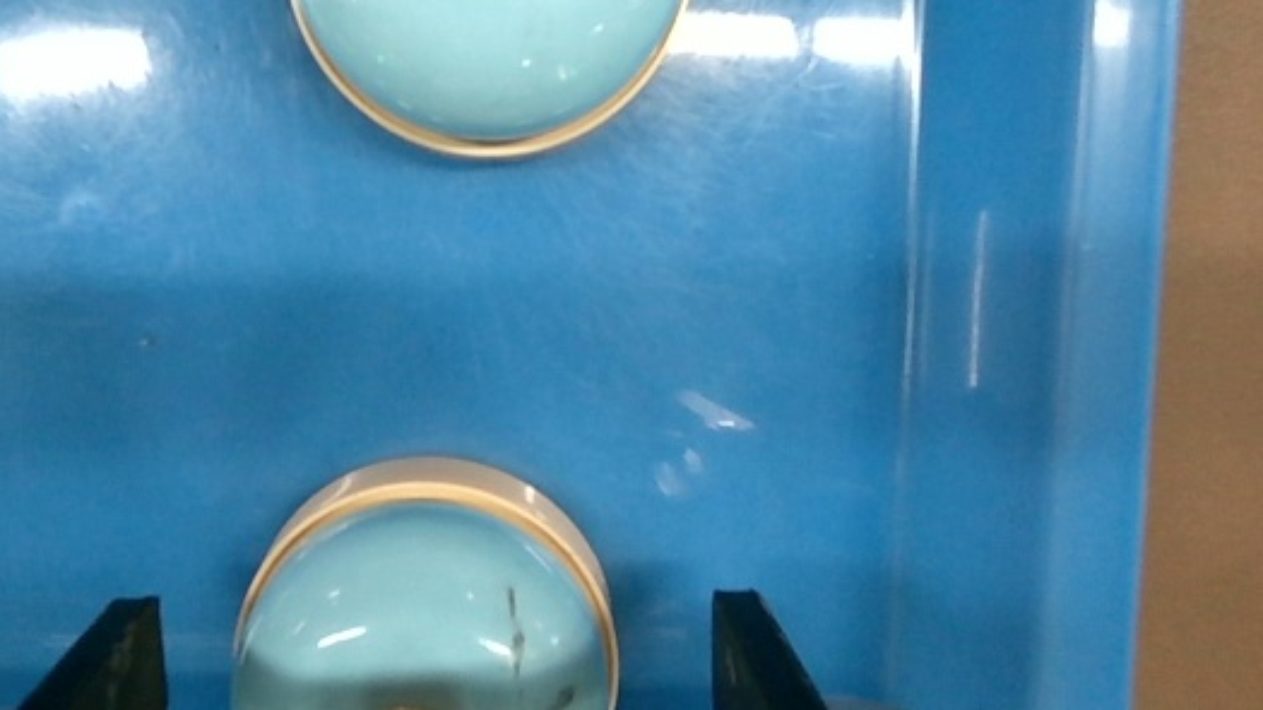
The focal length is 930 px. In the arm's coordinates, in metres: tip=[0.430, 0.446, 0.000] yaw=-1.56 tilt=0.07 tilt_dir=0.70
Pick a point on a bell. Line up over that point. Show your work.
Bell: pixel (422, 617)
Spot straight below the gripper: (437, 610)
Error right in the image: about 0.001 m
Error up in the image: about 0.014 m
Image right, in the arm's axes = (cos(yaw), sin(yaw)) = (cos(-1.56), sin(-1.56)) = (0.011, -1.000)
Image up, in the arm's axes = (-sin(yaw), cos(yaw)) = (1.000, 0.011)
Move = error right * image right + error up * image up = 0.001 * (0.011, -1.000) + 0.014 * (1.000, 0.011) = (0.014, -0.001) m
New position = tip + move = (0.430, 0.446) + (0.014, -0.001) = (0.444, 0.445) m
Length of the move = sqrt(0.014^2 + (-0.001)^2) = 0.014 m
Lined up before the move (within 0.02 m)? 0.014 < 0.02, so yes
